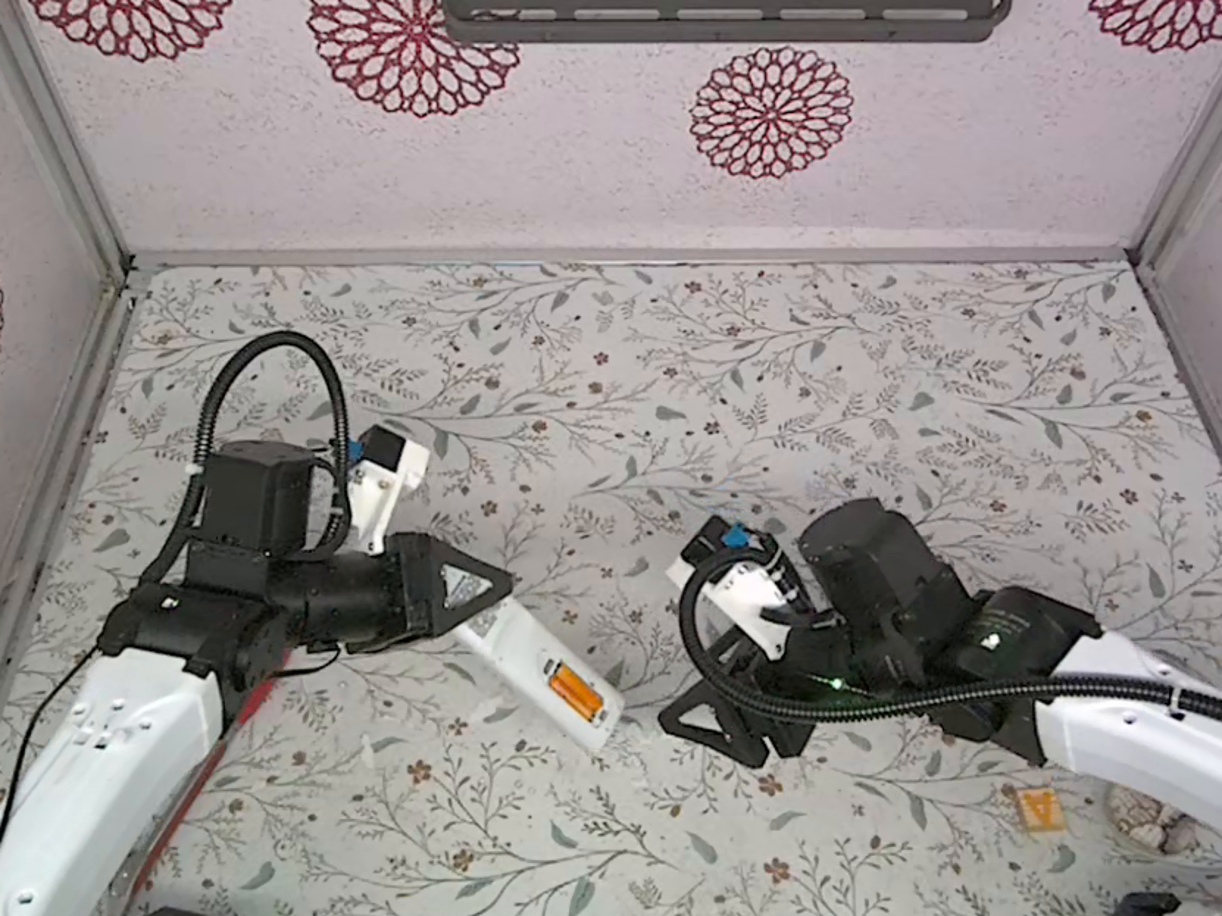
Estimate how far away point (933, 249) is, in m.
1.27
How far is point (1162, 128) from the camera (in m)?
1.15
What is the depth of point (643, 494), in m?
1.04
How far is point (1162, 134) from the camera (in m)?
1.16
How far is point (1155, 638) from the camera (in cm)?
94.5
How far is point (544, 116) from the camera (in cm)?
114.5
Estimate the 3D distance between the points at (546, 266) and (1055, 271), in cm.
57.5
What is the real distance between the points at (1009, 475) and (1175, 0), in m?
0.48
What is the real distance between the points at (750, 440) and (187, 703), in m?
0.66
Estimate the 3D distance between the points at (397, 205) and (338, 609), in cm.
63.5
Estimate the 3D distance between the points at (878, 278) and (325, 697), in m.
0.73
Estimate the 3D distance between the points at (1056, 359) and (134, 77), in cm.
98.9
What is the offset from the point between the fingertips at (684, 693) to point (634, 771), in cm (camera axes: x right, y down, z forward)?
-3.1, 9.1, 9.6
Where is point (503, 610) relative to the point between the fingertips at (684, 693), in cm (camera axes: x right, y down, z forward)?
-12.8, -6.2, -1.3
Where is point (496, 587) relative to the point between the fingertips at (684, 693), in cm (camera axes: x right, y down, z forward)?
-13.3, -7.7, -0.9
